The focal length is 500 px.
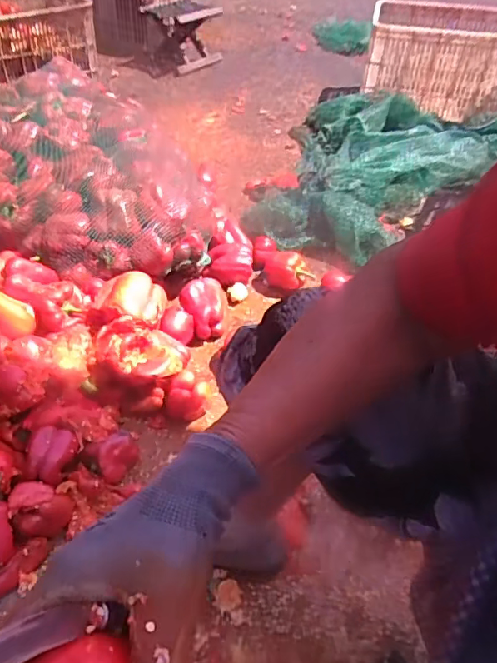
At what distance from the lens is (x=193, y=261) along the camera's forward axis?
110.5 centimetres

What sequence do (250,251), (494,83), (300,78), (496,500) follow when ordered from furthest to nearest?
(300,78) → (494,83) → (250,251) → (496,500)

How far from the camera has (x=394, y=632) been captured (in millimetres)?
679

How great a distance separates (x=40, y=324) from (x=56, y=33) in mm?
1444

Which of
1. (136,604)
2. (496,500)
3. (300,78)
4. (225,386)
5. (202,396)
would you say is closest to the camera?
(136,604)

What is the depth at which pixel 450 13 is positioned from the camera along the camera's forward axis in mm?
1998

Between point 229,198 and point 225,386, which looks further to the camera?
point 229,198

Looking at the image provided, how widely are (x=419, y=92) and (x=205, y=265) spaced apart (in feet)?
4.157

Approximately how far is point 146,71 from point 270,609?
2307 millimetres

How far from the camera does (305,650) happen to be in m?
0.648

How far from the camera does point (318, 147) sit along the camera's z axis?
1.732 m

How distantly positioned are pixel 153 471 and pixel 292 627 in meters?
0.315

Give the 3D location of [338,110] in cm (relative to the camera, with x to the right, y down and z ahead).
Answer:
(31.8, -79.2, 189.2)

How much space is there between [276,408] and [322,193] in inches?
42.93

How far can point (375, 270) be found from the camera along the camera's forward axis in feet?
1.115

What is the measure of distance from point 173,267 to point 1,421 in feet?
1.552

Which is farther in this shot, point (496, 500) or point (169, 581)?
point (496, 500)

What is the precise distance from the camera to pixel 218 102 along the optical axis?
80.98 inches

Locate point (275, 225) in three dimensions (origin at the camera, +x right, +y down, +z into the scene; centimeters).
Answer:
(6.5, -26.8, 130.7)

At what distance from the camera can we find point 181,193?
117.2 cm

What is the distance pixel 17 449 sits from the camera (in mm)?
788

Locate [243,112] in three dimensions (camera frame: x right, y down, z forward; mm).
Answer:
(-24, -816, 1943)

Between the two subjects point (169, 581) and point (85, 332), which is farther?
point (85, 332)
